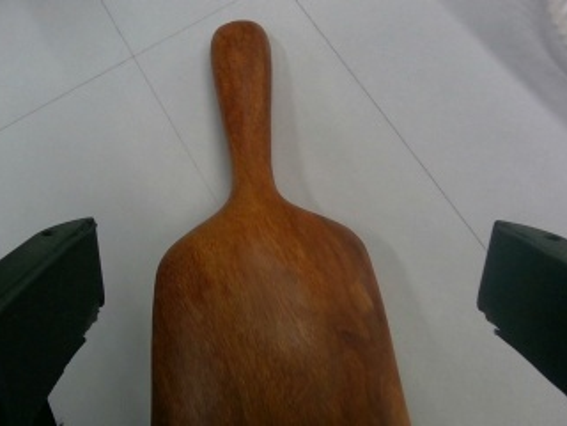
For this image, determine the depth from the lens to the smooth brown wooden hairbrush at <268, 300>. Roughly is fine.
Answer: Around 13 cm
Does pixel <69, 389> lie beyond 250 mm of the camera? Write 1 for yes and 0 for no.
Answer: 0
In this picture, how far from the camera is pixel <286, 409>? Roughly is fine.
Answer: Around 12 cm
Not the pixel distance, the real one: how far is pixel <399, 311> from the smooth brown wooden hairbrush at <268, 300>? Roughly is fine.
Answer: Around 7 cm
